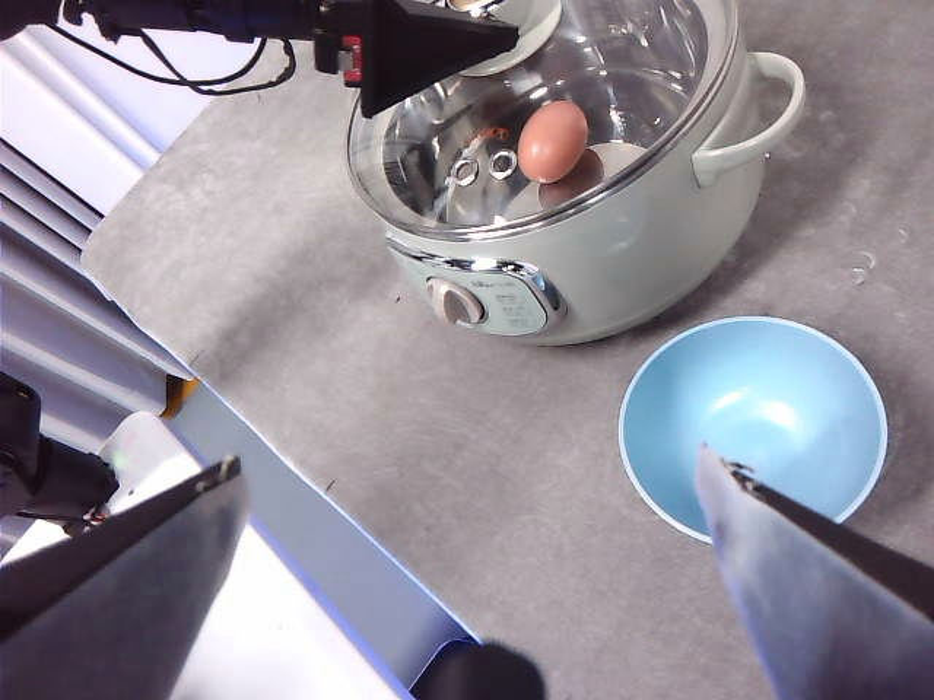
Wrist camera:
How about the brown egg at (552, 139), does it exceed 0.055 meters across?
a) No
b) Yes
a
Which lies at the greater depth: the brown egg at (552, 139) or the bowl?
a) the brown egg
b) the bowl
a
Give me the direct distance from the lid at (435, 164) to the bowl at (766, 390).
a) 0.135 meters
b) 0.034 meters
c) 0.269 meters
d) 0.068 meters
c
